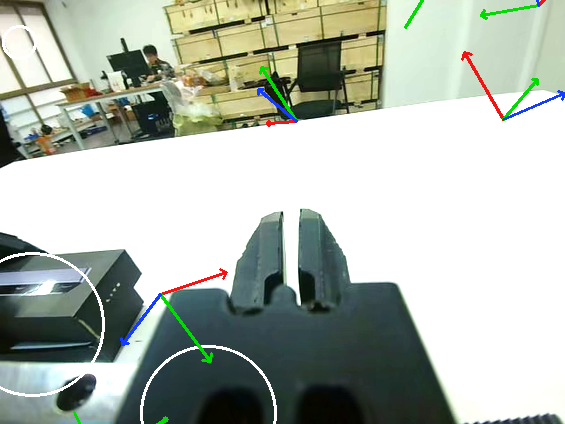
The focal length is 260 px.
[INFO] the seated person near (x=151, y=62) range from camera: 3384mm
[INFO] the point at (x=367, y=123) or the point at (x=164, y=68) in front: the point at (x=367, y=123)
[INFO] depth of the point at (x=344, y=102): 2494mm
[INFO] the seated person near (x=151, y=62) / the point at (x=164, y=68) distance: 203mm
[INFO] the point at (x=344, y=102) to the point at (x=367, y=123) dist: 2236mm
